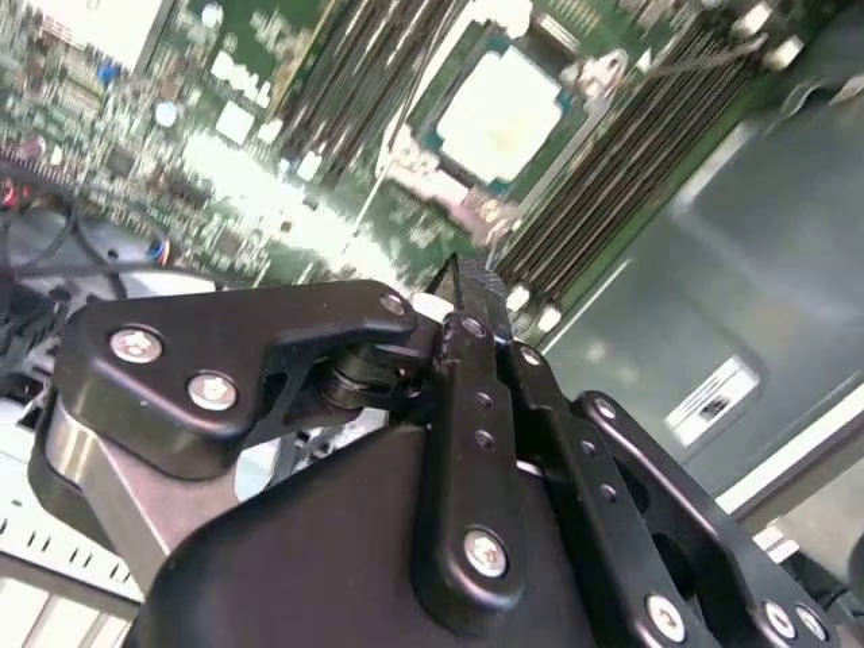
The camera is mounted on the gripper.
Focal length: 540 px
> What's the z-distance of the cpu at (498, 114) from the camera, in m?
Estimated at 0.233 m.
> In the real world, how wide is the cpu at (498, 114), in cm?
4.4 cm, roughly.
